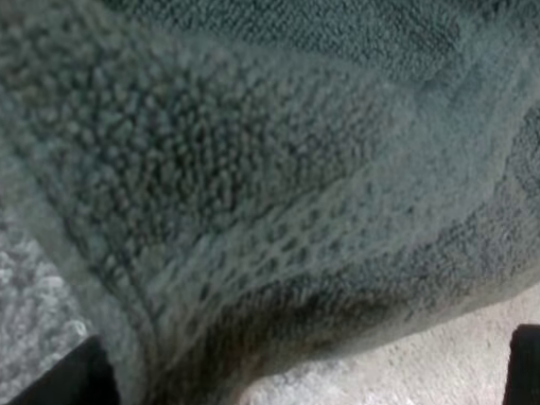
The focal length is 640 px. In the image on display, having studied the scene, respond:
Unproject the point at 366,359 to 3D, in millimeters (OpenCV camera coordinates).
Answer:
(25, 41, 166)

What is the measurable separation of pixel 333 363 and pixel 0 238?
8.4 centimetres

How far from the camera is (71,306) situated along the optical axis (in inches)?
3.63

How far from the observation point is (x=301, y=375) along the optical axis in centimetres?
14.4

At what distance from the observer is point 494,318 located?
223 mm

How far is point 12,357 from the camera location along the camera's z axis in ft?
0.326

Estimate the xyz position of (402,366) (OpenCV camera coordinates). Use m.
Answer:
(0.037, 0.046, 0.178)

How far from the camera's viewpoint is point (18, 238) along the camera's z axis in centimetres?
9.4

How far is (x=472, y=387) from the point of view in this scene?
0.210 metres

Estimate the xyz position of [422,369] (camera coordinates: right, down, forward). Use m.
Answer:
(0.044, 0.049, 0.186)

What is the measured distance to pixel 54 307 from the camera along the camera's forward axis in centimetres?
10.0

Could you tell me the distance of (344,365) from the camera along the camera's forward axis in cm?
15.8

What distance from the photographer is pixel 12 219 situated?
0.091 meters
